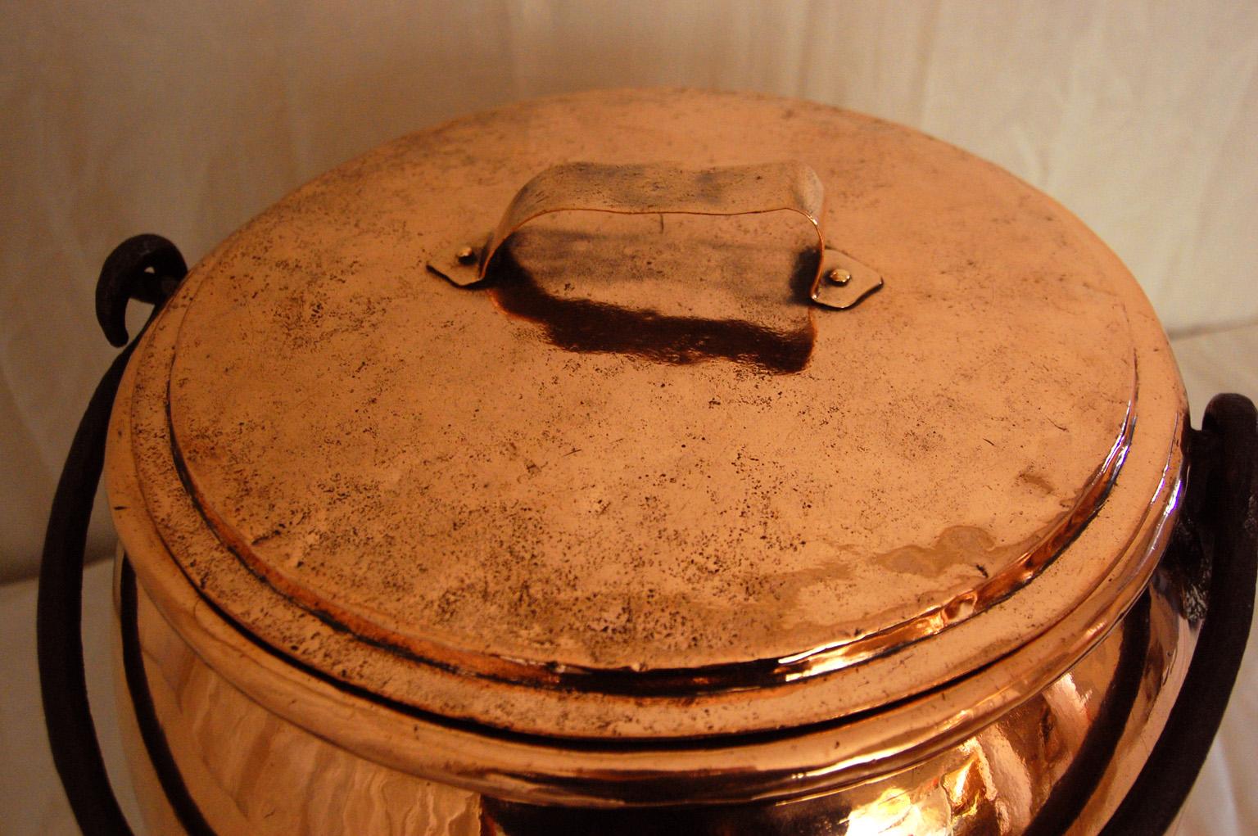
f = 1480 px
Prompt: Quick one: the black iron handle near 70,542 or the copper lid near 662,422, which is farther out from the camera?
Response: The black iron handle is further away.

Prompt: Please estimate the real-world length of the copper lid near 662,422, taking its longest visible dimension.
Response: It's 26.7 cm long.

